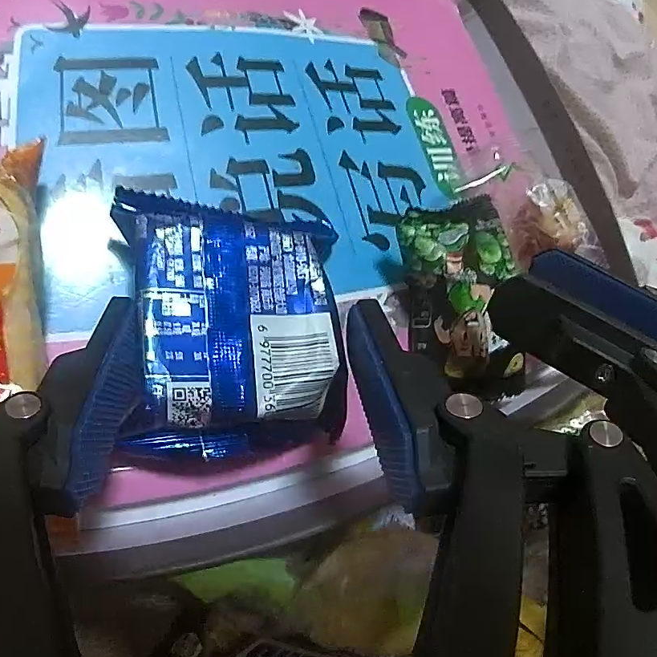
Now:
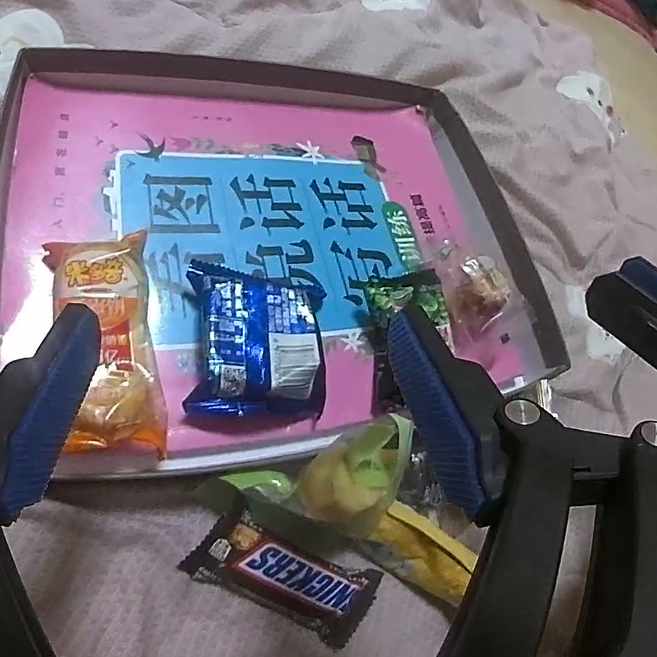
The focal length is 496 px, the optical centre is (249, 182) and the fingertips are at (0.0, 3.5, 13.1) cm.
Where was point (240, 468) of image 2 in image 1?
[205, 559]
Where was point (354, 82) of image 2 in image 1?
out of view
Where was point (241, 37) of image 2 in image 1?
out of view
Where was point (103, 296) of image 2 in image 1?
out of view
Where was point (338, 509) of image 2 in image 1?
[381, 640]
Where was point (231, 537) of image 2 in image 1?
[201, 632]
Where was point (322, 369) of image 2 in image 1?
[341, 374]
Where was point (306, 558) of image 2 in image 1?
[317, 651]
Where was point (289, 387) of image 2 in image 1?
[288, 410]
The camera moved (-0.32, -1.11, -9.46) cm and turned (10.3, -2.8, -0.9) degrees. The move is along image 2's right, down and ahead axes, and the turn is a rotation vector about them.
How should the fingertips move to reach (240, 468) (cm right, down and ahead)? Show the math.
In image 1: (205, 559)
Lens distortion: too large to triangulate
Depth by eye ≈ 16.2 cm
Right of the camera ≈ -0.3 cm
Down from the camera ≈ 10.6 cm
From the fingertips = (right, down, depth) - fingertips = (-0.3, 10.6, 16.2) - (0.0, 3.5, 13.1) = (-0.3, 7.1, 3.1) cm
Between the fingers? no
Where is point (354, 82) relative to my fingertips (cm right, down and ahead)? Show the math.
In image 1: out of view, so can't triangulate
Depth by eye ≈ 33.8 cm
Right of the camera ≈ 7.4 cm
Down from the camera ≈ -7.0 cm
From the fingertips = (right, down, depth) - fingertips = (7.4, -7.0, 33.8) - (0.0, 3.5, 13.1) = (7.4, -10.5, 20.7) cm
Between the fingers? no
